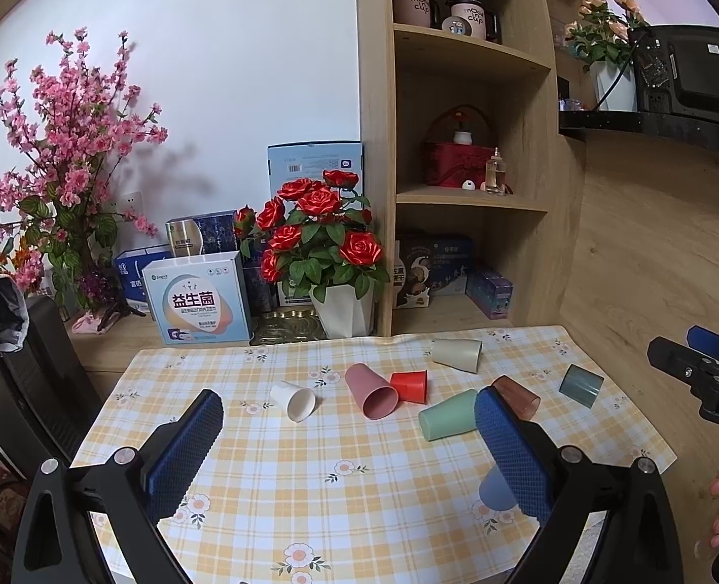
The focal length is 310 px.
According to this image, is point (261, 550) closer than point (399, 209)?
Yes

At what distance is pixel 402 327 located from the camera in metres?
0.868

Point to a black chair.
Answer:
(29, 369)

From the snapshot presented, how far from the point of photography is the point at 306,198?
548mm

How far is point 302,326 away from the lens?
0.879 meters

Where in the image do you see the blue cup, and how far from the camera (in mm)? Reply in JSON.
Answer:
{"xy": [495, 491], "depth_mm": 337}

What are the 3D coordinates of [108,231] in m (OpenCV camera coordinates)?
(-0.849, -0.215, 0.795)

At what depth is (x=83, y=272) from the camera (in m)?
0.772

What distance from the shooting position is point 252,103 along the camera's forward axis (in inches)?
31.04

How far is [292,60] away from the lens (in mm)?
743

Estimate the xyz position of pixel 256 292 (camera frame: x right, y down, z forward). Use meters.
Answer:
(-0.305, 0.000, 0.891)

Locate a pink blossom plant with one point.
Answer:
[70, 166]

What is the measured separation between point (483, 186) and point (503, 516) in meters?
0.773

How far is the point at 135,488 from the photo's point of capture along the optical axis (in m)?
0.051

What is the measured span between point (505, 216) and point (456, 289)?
0.999ft

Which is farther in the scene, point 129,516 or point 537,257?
point 537,257

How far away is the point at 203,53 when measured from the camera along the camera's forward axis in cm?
68.1

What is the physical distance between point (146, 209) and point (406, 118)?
908 millimetres

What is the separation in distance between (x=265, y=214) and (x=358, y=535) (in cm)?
58.6

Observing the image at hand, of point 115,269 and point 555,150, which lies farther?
point 115,269
